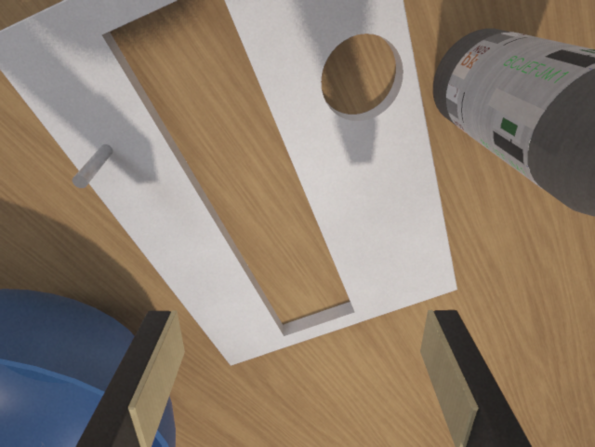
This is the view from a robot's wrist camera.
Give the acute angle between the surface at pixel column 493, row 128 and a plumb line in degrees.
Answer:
0°
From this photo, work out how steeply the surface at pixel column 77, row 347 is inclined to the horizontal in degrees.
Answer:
81°
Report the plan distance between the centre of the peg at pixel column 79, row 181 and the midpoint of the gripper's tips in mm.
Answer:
85 millimetres
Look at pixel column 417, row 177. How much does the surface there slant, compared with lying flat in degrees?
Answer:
0°
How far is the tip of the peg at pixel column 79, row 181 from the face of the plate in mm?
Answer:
31 millimetres
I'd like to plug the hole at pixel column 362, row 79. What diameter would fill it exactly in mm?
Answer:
35 millimetres
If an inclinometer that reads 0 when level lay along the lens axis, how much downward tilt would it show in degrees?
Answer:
57°
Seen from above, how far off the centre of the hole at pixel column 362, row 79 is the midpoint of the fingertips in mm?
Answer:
71 millimetres
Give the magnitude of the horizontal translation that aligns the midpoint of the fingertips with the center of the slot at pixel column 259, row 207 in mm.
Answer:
13 millimetres
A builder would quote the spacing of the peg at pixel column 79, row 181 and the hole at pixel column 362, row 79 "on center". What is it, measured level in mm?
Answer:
115 millimetres
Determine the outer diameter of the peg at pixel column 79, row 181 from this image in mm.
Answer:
5 millimetres
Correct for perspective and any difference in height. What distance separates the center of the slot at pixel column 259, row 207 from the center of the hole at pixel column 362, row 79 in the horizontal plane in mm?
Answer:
76 millimetres
